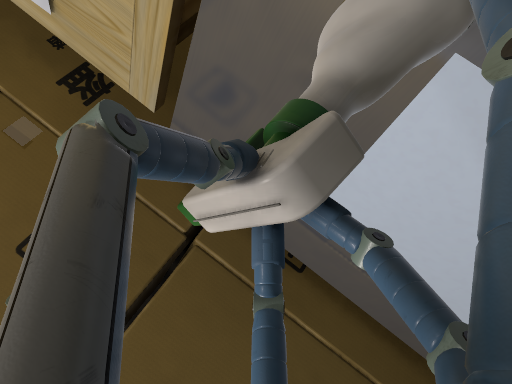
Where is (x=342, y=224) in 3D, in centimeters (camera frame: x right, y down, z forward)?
(3.4, 1.3, 15.6)

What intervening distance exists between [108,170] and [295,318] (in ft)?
2.608

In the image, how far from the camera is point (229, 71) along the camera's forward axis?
1.761 feet

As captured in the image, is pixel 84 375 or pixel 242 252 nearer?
pixel 84 375

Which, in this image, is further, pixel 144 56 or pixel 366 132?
pixel 144 56

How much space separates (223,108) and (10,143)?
460mm

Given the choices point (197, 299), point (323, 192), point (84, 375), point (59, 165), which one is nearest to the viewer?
point (84, 375)

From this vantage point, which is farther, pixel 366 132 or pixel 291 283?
pixel 291 283

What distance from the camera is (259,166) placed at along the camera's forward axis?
6.19 inches

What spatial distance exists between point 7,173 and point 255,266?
2.432ft

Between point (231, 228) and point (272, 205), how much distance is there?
42 mm

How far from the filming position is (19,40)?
2.786 ft

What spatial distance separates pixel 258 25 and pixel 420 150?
23.9 cm

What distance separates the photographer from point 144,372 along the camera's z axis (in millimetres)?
686

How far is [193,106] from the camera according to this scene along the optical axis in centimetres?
64.1

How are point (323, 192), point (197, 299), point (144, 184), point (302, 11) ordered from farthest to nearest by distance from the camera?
point (144, 184), point (197, 299), point (302, 11), point (323, 192)

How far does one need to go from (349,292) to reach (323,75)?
67.9 cm

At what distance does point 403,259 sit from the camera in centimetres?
14.1

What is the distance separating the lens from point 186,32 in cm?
81.3

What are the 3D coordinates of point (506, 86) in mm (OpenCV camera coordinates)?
(40, -17, 63)

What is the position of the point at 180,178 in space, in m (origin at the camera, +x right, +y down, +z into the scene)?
(-0.021, -0.004, 0.109)

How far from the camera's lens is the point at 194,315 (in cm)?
75.1

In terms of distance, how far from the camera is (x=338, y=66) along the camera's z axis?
0.201m
